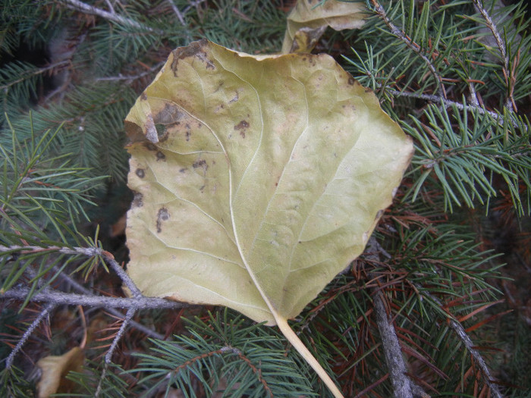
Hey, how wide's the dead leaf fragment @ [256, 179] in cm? Approx. 10.3 centimetres
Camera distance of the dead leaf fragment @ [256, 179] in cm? Approx. 14.9 centimetres
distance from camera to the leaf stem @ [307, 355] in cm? Approx. 14.2 centimetres
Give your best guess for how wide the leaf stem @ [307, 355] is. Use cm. Approx. 0.3 centimetres
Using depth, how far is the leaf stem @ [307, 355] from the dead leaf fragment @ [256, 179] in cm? Approx. 6.1 centimetres
